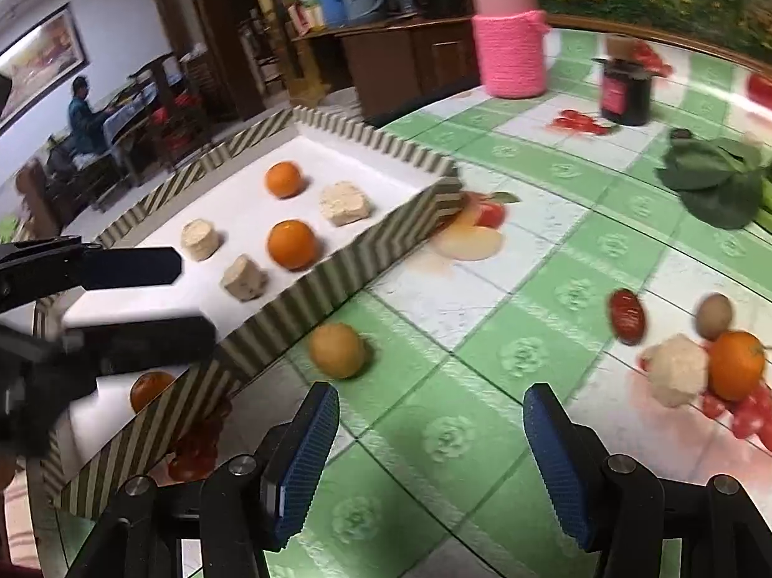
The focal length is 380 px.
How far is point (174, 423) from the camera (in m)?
0.156
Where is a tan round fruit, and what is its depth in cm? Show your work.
Position in the image: (338, 349)
Edge pixels: (321, 373), (356, 330)
Size in pixels = √((356 - 321)² + (373 - 330)²) = 55 px
Physical size ≈ 2.6 cm
Depth = focal length · physical size / size in pixels = 380 · 2.6 / 55 = 18.0 cm
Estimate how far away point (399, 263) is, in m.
0.230
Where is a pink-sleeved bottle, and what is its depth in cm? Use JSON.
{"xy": [508, 25], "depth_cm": 32.3}
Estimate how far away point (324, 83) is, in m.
1.837
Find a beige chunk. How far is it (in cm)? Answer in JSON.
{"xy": [676, 370], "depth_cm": 13.6}
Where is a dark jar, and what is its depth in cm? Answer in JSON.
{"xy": [626, 90], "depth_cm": 29.6}
